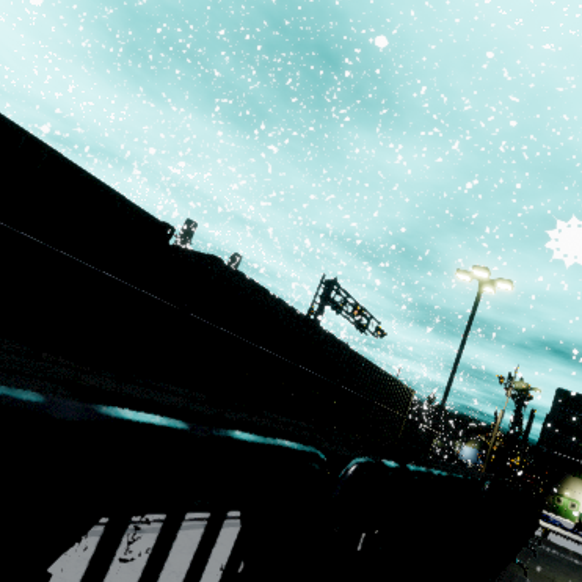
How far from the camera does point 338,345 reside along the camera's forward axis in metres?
13.1

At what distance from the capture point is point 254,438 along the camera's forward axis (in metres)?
0.77

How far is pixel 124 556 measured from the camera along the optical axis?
21.6ft

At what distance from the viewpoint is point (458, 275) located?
70.0 feet

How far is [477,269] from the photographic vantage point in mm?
19867

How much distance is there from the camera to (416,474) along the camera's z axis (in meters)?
1.48

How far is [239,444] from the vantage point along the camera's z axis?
73 centimetres
